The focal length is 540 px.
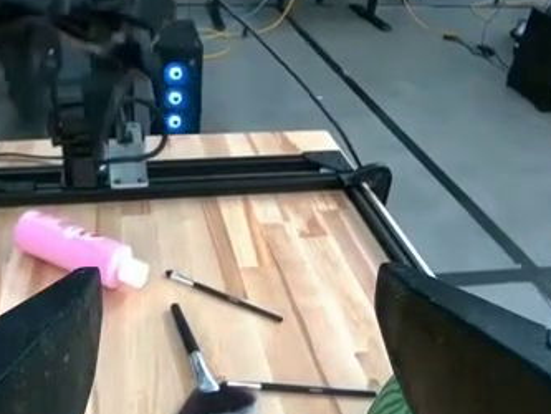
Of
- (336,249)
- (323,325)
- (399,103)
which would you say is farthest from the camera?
(399,103)

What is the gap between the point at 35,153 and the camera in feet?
2.55

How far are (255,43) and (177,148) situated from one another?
133.17 inches

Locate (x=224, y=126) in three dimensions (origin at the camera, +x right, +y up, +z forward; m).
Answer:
(-0.275, 0.419, 2.812)

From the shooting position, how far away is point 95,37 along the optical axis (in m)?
0.43

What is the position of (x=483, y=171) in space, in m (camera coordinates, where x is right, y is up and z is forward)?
(0.981, 0.171, 2.734)

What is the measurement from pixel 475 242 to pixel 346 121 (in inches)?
43.08

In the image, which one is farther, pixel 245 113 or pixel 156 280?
pixel 245 113

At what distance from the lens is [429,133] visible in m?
3.03

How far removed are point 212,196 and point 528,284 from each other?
1661 mm

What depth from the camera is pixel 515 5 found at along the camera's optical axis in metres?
5.25

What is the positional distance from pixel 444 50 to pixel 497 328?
4.56 metres

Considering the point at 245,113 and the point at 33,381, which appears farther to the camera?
the point at 245,113

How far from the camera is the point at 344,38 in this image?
14.138 ft

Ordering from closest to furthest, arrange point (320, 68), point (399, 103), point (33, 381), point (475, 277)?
point (33, 381) < point (475, 277) < point (399, 103) < point (320, 68)

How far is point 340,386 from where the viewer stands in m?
0.51

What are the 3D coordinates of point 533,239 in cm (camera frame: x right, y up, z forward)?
(101.5, -12.8, 230.4)

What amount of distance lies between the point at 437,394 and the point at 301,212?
0.64 m

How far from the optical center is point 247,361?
517mm

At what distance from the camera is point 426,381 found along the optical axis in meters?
0.10

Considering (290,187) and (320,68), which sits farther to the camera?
(320,68)

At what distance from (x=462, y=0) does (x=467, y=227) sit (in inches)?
149.90

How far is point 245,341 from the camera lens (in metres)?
0.54
